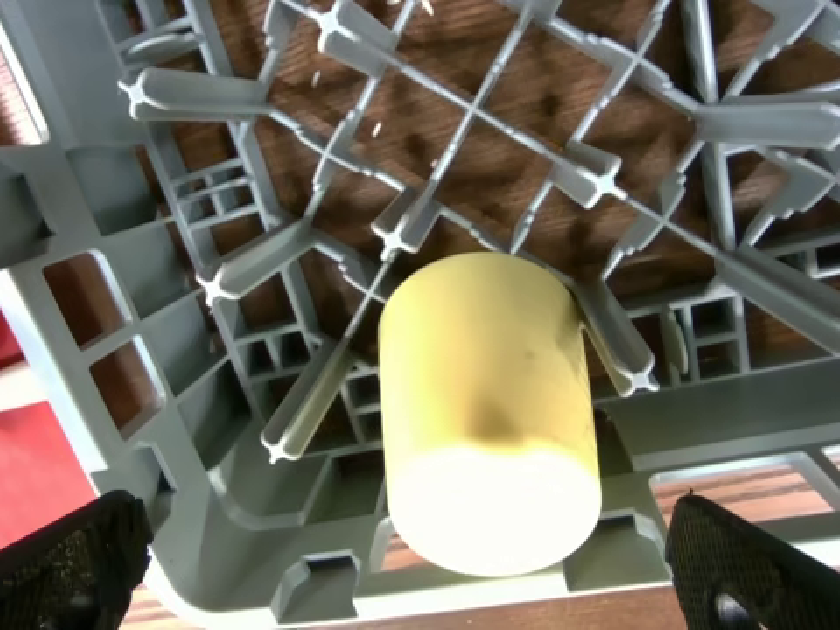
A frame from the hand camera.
Measured across, the yellow cup comes to 0.060 m.
Measured from the camera, the dishwasher rack is 0.172 m away.
From one end to the other, the yellow cup is roughly 0.095 m.
